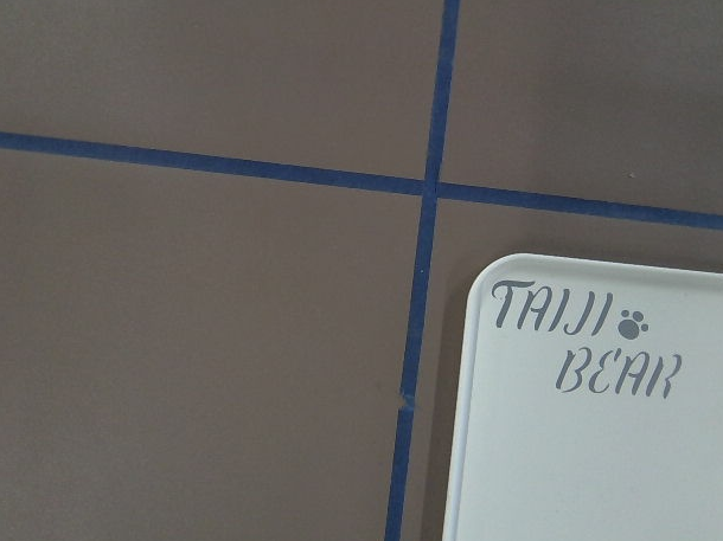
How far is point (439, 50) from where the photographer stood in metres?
0.345

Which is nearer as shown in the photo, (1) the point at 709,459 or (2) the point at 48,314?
(2) the point at 48,314

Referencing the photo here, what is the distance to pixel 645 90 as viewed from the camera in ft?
1.155

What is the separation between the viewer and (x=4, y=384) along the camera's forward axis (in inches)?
13.23

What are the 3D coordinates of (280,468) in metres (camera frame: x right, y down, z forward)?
(-0.051, 0.125, 0.346)

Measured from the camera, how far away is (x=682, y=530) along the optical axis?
358 mm

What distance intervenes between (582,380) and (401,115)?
0.204 meters

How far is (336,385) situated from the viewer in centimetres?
34.7

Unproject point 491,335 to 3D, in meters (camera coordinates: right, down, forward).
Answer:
(0.082, 0.041, 0.349)

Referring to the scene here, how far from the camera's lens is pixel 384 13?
1.122 feet

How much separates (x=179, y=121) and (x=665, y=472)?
0.382 m

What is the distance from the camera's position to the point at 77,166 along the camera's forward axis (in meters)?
0.335

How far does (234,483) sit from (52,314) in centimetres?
15.4

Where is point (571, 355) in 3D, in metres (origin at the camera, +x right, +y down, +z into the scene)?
(0.134, 0.055, 0.352)

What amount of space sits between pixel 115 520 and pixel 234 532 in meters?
0.074

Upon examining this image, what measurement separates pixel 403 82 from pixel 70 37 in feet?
0.669

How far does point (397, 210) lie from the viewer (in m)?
0.346

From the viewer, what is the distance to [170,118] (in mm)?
337

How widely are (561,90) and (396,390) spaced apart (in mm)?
216
